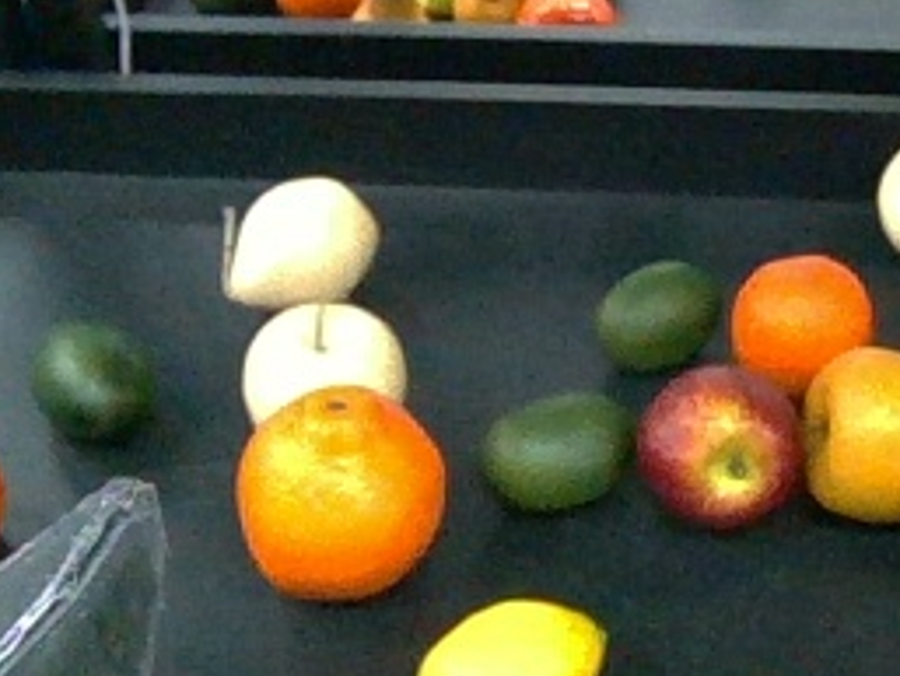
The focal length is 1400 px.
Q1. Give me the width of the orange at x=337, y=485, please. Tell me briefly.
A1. It's about 9.6 cm across.

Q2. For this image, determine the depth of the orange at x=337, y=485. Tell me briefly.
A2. It's roughly 62.7 cm from the lens.

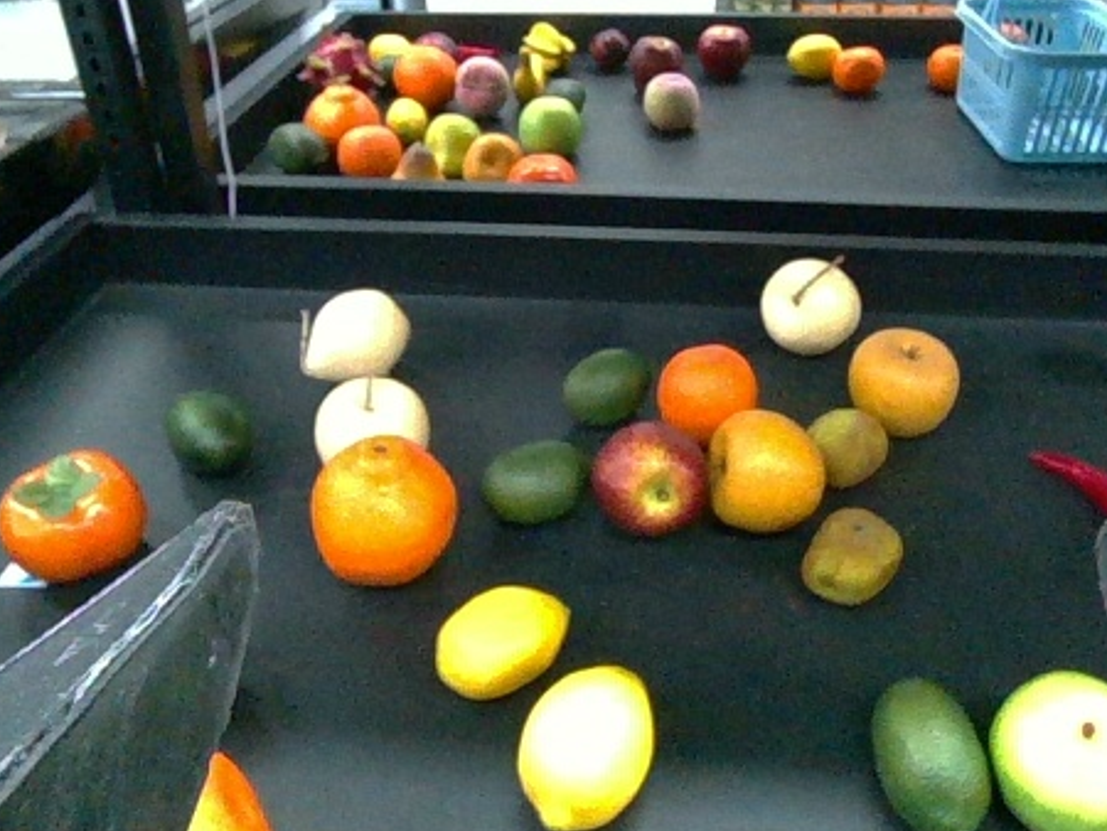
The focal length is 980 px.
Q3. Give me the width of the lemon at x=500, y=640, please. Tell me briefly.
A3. It's about 7.7 cm across.

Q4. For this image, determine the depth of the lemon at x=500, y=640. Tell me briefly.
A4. It's roughly 57.3 cm from the lens.

